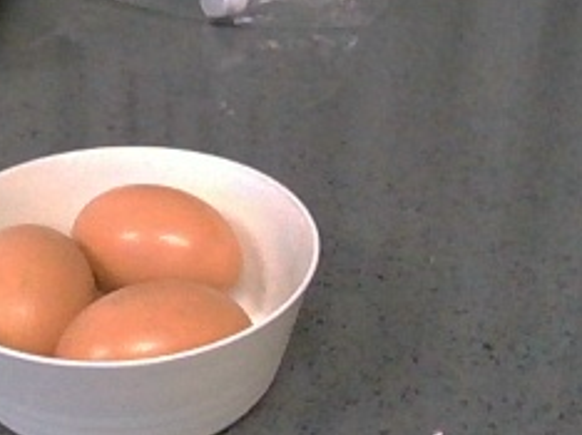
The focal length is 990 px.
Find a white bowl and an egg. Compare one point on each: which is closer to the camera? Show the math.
White bowl: at (140, 406), depth ~ 25.6 cm
Egg: at (140, 232), depth ~ 31.1 cm
Compare the depths: 25.6 < 31.1
Answer: white bowl
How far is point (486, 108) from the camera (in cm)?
48.7
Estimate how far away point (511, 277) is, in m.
0.358
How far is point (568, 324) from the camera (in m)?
0.334
